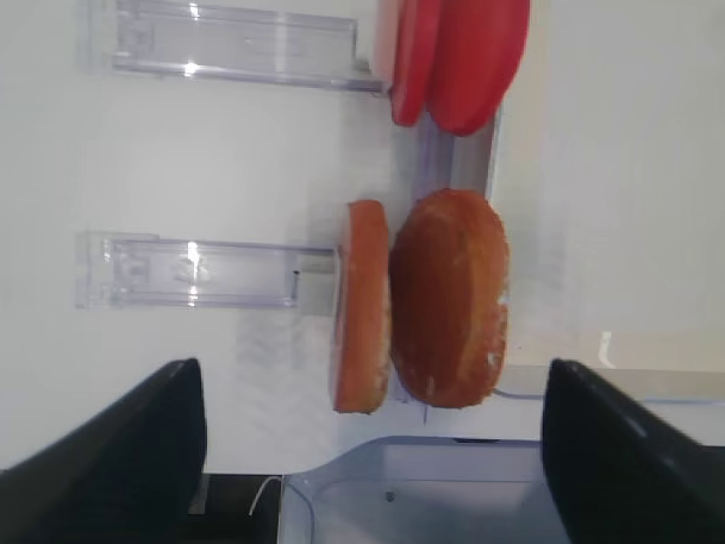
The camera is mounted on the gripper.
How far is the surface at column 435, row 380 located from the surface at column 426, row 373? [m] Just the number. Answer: 0.008
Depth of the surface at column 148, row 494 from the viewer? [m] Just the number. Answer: 0.094
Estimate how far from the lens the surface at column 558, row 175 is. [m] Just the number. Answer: 0.310
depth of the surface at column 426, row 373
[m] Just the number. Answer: 0.252
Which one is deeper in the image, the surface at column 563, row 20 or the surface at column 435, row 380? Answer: surface at column 563, row 20
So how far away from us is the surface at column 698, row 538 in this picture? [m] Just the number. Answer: 0.067
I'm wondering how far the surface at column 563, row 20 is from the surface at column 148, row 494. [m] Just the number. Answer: 0.292
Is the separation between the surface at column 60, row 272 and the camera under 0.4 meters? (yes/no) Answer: Yes
